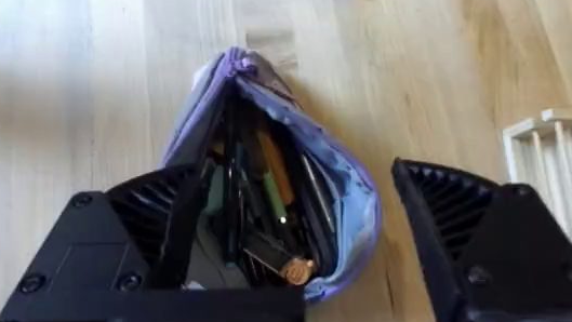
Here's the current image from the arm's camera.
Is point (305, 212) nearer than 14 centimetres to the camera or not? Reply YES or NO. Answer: NO.
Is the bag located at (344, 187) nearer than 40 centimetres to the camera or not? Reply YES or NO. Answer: YES.
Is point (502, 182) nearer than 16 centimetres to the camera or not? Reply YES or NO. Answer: NO.
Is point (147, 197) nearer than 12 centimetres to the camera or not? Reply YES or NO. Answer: NO.
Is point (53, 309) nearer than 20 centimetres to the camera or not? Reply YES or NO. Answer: YES.
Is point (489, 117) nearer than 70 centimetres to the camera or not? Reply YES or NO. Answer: YES.
